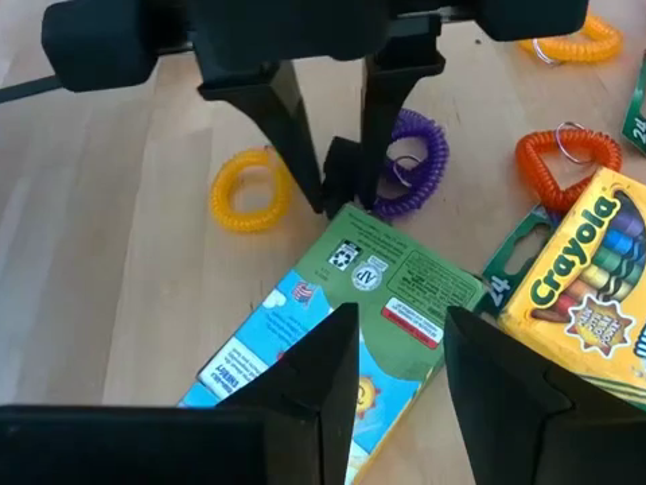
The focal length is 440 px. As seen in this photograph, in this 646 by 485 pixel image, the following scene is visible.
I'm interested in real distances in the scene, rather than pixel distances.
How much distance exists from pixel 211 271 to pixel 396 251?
105 millimetres

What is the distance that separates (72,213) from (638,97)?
0.337m

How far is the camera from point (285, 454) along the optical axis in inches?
1.64

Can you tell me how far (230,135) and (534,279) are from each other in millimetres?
208

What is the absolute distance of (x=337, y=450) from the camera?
73 mm

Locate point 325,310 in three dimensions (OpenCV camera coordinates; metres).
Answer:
(0.001, 0.027, 0.176)

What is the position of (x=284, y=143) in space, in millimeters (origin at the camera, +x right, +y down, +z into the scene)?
(-16, -42, 186)

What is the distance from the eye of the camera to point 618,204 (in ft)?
0.530

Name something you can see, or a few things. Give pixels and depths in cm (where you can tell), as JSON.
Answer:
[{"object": "orange ring", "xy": [555, 152]}, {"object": "yellow ring", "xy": [250, 202]}, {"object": "flat blue-and-green box", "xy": [389, 350], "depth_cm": 16.3}, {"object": "purple coil ring", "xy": [419, 171]}]

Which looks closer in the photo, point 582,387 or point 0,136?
point 582,387

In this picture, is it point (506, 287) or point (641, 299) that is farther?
point (506, 287)

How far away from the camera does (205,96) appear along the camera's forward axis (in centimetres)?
16.5

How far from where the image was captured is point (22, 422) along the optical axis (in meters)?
0.037

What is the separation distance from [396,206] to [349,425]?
0.145 m

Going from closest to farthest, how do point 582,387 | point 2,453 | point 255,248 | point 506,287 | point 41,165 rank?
point 2,453, point 582,387, point 506,287, point 255,248, point 41,165

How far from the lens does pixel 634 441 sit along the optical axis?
4.0 centimetres

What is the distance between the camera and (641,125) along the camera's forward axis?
0.210 metres

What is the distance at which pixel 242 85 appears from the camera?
0.531 feet
